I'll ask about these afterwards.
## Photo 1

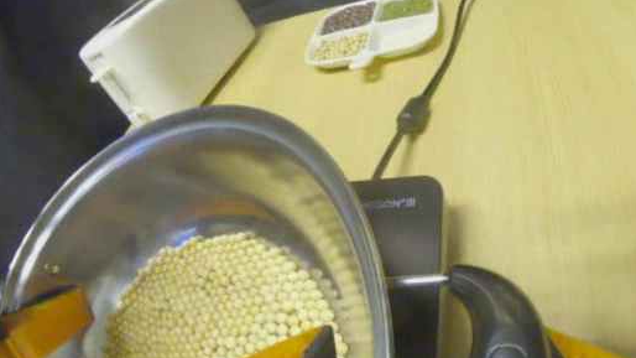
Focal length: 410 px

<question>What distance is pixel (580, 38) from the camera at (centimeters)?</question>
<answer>31.0 centimetres or so.</answer>
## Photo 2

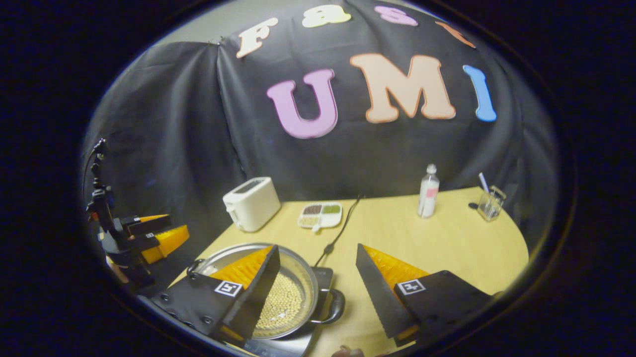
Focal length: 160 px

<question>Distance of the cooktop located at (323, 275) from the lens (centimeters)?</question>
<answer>Somewhere near 27.5 centimetres.</answer>
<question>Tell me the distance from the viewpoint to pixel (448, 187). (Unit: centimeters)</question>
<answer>Approximately 53.6 centimetres.</answer>
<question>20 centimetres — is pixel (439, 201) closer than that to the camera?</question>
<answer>no</answer>
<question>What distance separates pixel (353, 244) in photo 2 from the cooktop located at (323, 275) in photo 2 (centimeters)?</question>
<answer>About 16.6 centimetres apart.</answer>
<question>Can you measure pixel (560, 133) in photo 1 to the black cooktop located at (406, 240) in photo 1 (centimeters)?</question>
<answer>Just about 16.6 centimetres.</answer>
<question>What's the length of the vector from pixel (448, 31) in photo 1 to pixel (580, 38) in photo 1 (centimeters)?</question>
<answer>About 14.7 centimetres, straight-line.</answer>
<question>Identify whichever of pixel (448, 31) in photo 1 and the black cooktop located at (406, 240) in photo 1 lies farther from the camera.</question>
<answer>Pixel (448, 31) in photo 1 lies farther out.</answer>
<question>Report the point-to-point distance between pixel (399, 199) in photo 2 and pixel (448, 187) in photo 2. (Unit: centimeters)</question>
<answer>About 25.9 centimetres apart.</answer>
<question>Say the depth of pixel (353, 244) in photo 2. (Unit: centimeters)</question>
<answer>Maybe 41.4 centimetres.</answer>
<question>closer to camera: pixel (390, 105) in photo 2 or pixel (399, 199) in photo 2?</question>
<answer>The nearer one is pixel (390, 105) in photo 2.</answer>
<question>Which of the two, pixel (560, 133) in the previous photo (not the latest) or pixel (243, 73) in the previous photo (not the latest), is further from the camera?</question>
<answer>Pixel (243, 73) in the previous photo (not the latest) is further.</answer>
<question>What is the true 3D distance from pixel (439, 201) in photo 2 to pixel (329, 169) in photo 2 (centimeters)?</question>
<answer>About 48.3 centimetres.</answer>
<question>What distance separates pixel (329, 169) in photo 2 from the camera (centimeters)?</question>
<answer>Estimated at 65.3 centimetres.</answer>
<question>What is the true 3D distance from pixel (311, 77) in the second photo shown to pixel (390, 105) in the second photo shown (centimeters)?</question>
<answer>roughly 32.0 centimetres</answer>
